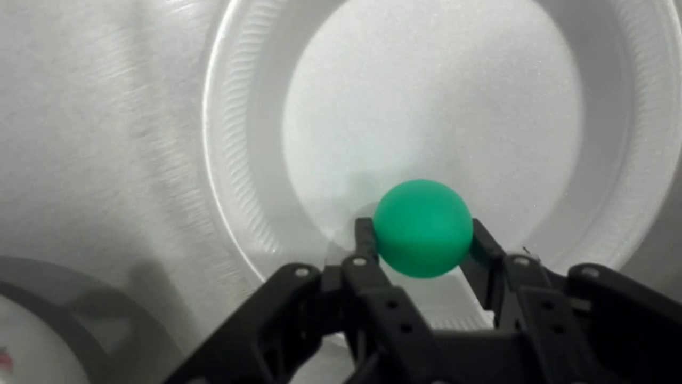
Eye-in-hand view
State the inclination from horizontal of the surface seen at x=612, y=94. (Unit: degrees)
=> 42
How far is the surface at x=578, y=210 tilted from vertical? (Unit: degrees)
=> 48
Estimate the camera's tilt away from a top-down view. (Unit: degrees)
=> 14
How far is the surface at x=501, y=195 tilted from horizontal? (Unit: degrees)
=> 2
